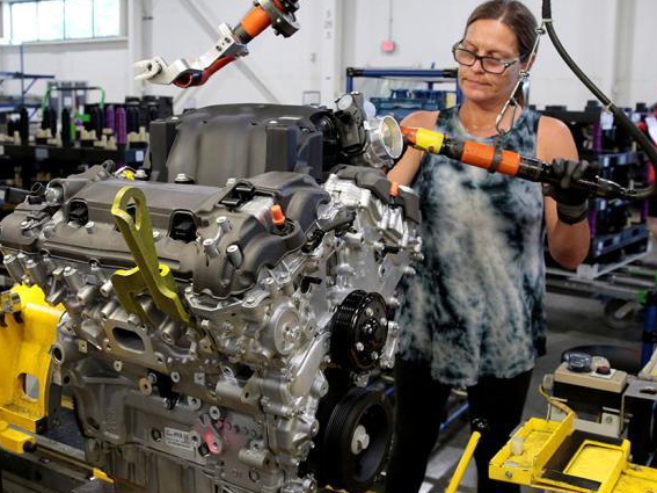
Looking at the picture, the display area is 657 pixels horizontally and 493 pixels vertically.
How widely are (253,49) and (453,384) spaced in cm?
956

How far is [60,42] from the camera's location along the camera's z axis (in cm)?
1305

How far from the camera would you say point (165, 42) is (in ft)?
38.6

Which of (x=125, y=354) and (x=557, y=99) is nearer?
(x=125, y=354)

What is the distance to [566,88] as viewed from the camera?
8938 mm

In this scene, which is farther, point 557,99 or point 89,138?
point 557,99

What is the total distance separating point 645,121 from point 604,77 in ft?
8.76

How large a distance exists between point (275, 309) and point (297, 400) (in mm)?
202

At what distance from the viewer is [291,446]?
1.60 metres

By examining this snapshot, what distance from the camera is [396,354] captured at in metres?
2.27

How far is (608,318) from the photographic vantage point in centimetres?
648

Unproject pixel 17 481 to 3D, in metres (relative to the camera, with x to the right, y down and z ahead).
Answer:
(-1.11, 0.84, 2.81)

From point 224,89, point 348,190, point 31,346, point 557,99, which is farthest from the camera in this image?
point 224,89

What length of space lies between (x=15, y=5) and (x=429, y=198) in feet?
44.3

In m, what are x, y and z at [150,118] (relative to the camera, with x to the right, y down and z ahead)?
(-1.48, -1.05, 6.54)

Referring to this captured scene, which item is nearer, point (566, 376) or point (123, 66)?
point (566, 376)

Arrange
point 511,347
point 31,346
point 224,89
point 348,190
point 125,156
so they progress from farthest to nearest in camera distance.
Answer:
point 224,89 → point 125,156 → point 31,346 → point 511,347 → point 348,190

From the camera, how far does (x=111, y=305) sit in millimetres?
1730

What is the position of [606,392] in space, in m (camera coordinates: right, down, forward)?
(0.75, 0.39, 2.18)

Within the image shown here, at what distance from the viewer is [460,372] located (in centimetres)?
216

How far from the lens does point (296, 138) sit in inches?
67.7

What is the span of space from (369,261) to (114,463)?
83 centimetres

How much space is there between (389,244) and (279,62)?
9315 mm
